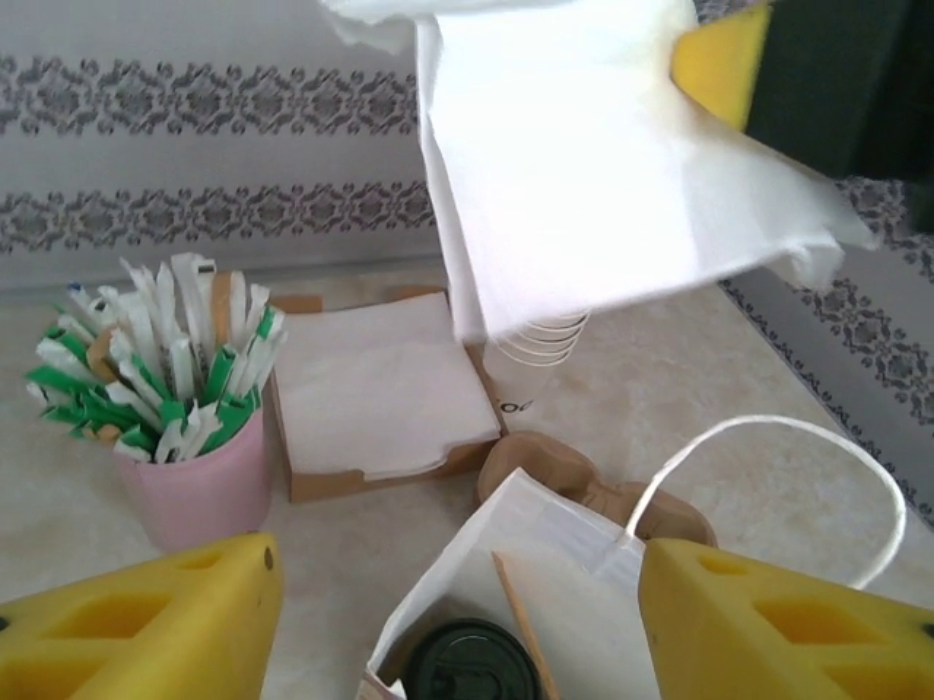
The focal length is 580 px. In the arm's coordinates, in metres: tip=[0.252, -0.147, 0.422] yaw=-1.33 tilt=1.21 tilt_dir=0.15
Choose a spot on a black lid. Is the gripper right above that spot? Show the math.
Black lid: pixel (469, 659)
Spot straight below the gripper: below the picture
Gap right in the picture ≈ 0.073 m
Gap up in the picture ≈ 0.061 m
Picture right, in the arm's axes = (cos(yaw), sin(yaw)) = (cos(-1.33), sin(-1.33)) = (0.238, -0.971)
Picture up, in the arm's axes = (-sin(yaw), cos(yaw)) = (0.971, 0.238)
Move = gap right · picture right + gap up · picture up = 0.073 · (0.238, -0.971) + 0.061 · (0.971, 0.238) = (0.077, -0.056) m
Goal = tip + move = (0.252, -0.147) + (0.077, -0.056) = (0.329, -0.203) m
Distance to move = √(0.077² + (-0.056)²) = 0.095 m
Lined up (within 0.02 m)? 0.095 ≥ 0.02, so no
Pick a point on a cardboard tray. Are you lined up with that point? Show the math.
Cardboard tray: pixel (307, 487)
Spot straight below the gripper: below the picture
Gap right in the picture ≈ -0.048 m
Gap up in the picture ≈ 0.217 m
Picture right, in the arm's axes = (cos(yaw), sin(yaw)) = (cos(-1.33), sin(-1.33)) = (0.238, -0.971)
Picture up, in the arm's axes = (-sin(yaw), cos(yaw)) = (0.971, 0.238)
Move = gap right · picture right + gap up · picture up = -0.048 · (0.238, -0.971) + 0.217 · (0.971, 0.238) = (0.199, 0.098) m
Goal = tip + move = (0.252, -0.147) + (0.199, 0.098) = (0.451, -0.049) m
Distance to move = √(0.199² + 0.098²) = 0.222 m
Lined up (within 0.02 m)? 0.222 ≥ 0.02, so no
